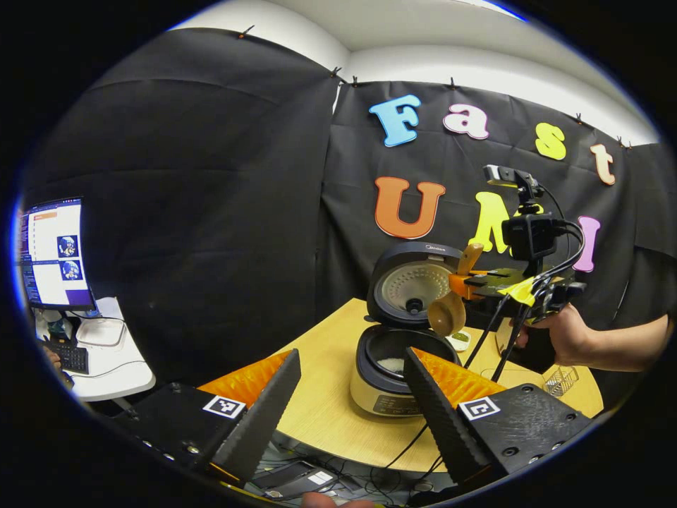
(1) Between the spot at pixel (252, 245) and the spot at pixel (374, 209), which is further from where the shot was taken? Return JSON.
Solution: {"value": "spot at pixel (374, 209)"}
(2) closer to camera: the spot at pixel (340, 199) or the spot at pixel (205, 392)? Return JSON.
Solution: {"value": "spot at pixel (205, 392)"}
(3) Can you tell how far the spot at pixel (180, 263) is from the camera in cm? Return JSON.
Solution: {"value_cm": 62.7}
(4) How much distance separates the camera from the spot at pixel (208, 316) in cm? Return JSON.
Solution: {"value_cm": 73.4}
(5) What's the z-distance of the spot at pixel (517, 265) from the camera in cm? Return JSON.
Solution: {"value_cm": 77.4}
